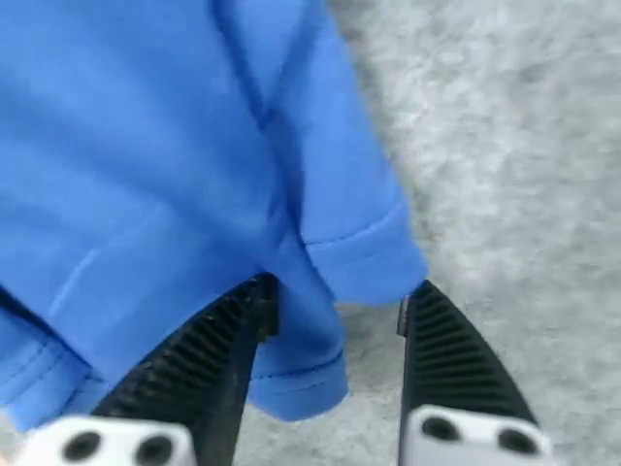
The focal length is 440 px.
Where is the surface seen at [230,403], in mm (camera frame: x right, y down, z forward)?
(-16, 38, 94)

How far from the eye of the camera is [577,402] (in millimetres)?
148

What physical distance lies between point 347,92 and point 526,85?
0.040m

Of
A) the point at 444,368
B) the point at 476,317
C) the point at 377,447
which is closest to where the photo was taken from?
the point at 444,368

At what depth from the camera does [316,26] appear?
0.092m

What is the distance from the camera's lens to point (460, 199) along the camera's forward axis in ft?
0.374

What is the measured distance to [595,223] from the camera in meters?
0.114

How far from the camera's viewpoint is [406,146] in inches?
4.25

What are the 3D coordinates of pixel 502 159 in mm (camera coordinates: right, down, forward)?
(48, -16, 107)

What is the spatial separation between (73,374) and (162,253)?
0.062 meters

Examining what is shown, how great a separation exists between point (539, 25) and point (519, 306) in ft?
0.251

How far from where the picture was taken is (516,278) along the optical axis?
125mm

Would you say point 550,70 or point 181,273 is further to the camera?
point 181,273

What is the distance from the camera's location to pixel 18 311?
146mm

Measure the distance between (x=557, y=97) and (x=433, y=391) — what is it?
0.070m

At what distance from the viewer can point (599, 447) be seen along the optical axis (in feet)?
0.522

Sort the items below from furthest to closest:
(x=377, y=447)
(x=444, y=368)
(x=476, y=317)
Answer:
(x=377, y=447), (x=476, y=317), (x=444, y=368)

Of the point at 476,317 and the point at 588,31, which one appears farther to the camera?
the point at 476,317

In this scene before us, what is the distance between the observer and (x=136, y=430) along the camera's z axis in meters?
0.074

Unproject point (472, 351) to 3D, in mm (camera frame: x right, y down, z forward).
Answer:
(36, 27, 94)

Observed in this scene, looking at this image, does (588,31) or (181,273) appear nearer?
(588,31)

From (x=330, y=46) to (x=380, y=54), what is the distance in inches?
0.47

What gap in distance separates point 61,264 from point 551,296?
14.5cm
